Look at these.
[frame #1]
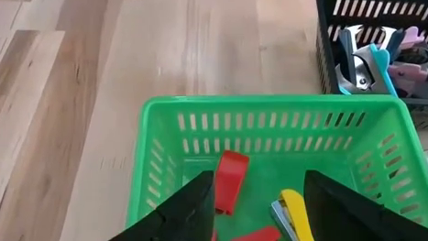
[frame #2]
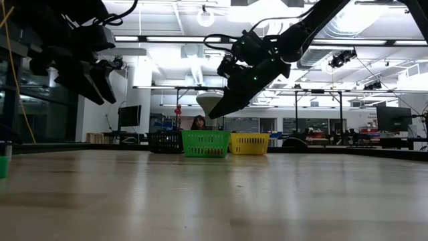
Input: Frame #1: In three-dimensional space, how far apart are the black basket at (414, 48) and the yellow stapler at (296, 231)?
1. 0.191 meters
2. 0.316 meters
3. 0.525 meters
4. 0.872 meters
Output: 1
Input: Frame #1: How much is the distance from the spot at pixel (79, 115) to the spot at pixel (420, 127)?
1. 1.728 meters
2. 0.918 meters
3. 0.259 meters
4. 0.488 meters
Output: 3
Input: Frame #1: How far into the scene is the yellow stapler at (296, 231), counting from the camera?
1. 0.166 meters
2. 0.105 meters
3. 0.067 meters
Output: 1
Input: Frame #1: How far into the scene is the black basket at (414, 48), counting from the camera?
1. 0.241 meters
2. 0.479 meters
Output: 1
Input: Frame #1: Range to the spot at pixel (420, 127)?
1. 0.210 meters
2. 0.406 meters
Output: 1
